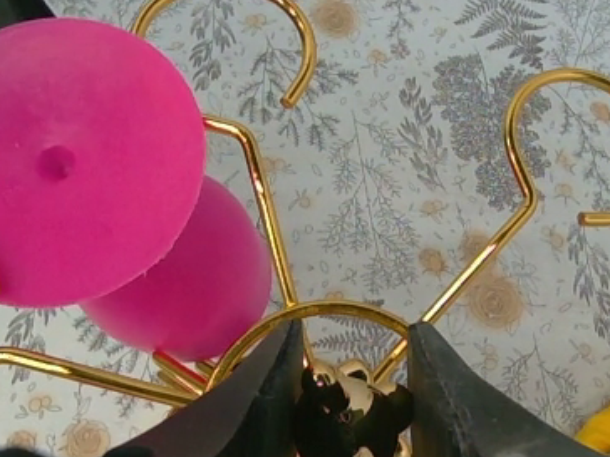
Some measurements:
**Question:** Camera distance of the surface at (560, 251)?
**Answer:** Roughly 50.5 cm.

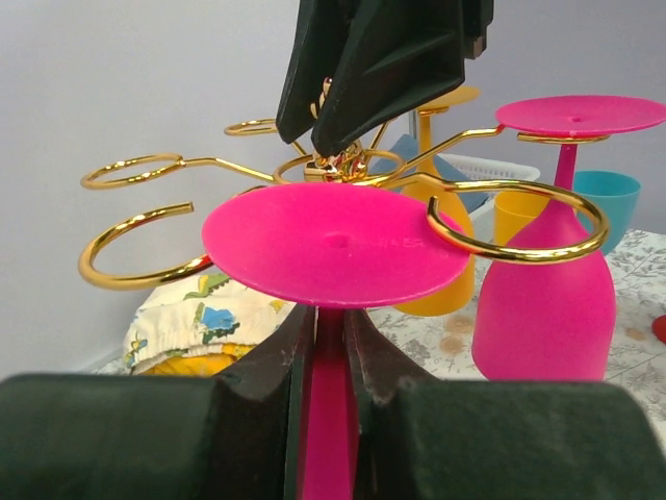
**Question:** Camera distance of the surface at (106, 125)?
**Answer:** Roughly 50.3 cm.

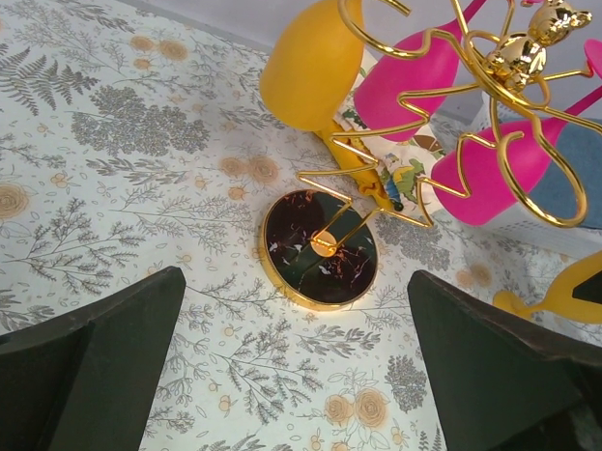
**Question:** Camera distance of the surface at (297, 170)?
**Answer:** Roughly 51.8 cm.

